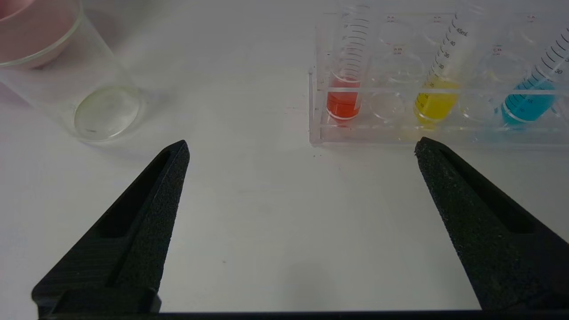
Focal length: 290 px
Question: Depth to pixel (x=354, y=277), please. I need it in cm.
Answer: The depth is 21.7 cm.

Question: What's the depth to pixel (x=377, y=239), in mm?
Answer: It's about 229 mm away.

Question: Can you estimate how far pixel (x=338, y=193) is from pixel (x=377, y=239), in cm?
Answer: 4.8 cm

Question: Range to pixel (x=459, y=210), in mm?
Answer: 90 mm.

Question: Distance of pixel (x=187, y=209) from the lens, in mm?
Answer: I'd estimate 246 mm.

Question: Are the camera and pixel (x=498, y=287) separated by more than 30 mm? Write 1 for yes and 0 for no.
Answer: 1

